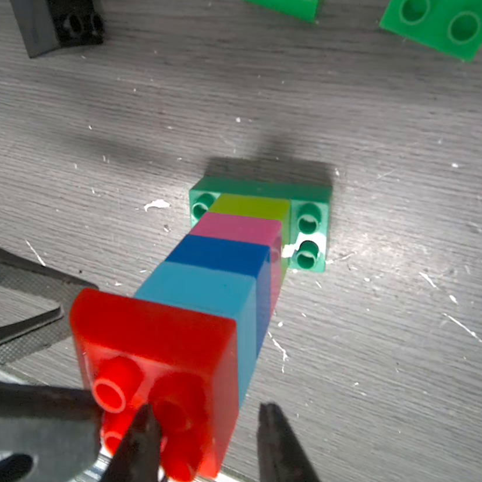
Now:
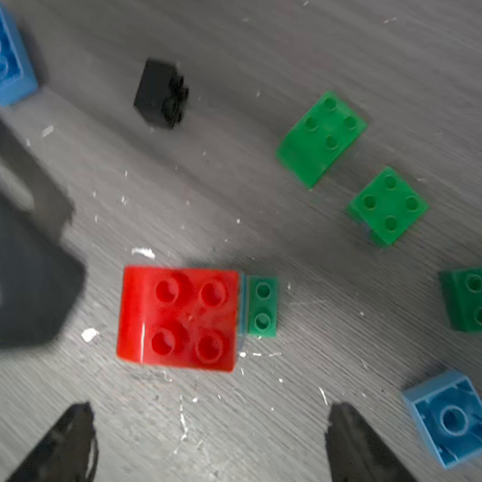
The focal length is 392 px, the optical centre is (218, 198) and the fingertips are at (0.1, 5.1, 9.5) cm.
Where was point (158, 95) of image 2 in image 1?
[42, 18]
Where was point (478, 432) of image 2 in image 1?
out of view
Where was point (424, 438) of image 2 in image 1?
out of view
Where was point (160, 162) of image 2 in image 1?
[114, 94]
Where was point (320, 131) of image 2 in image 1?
out of view
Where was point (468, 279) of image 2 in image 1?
out of view
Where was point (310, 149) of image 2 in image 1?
out of view
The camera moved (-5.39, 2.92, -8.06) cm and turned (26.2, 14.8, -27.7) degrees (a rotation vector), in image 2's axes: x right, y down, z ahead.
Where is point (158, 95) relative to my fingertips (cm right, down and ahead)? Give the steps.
Match in image 1: (42, 18)
Lens distortion: small
Corrected for the turn = (42, 18) rotated by (-26.2, -14.8, 27.7) degrees = (9, 112)
Shift in x = 9 - 158 = -149 px
Pixels from centre = 9 - 218 = -209 px
Depth = (focal length × move right - pixels from centre × move ahead) / shift = (392 × (-5.39) - (-209) × (-8.06)) / (-149) = (-2112.88 - 1684.54) / (-149) = -3797.42 / (-149) = 25.5 cm
Right of the camera ≈ -3.9 cm
Down from the camera ≈ -6.3 cm
Offset = (right, down, depth) - fingertips = (-3.9, -6.3, 25.5) - (0.1, 5.1, 9.5) = (-4.0, -11.4, 16.0) cm
Would the fingertips close on that exact spot? no
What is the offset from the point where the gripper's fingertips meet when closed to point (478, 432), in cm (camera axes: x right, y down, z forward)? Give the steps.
Match in image 1: out of view, so can't triangulate
Depth by eye ≈ 19.8 cm
Right of the camera ≈ 13.2 cm
Down from the camera ≈ 11.1 cm
Offset = (right, down, depth) - fingertips = (13.2, 11.1, 19.8) - (0.1, 5.1, 9.5) = (13.1, 6.0, 10.3) cm
Would the fingertips close on that exact spot? no
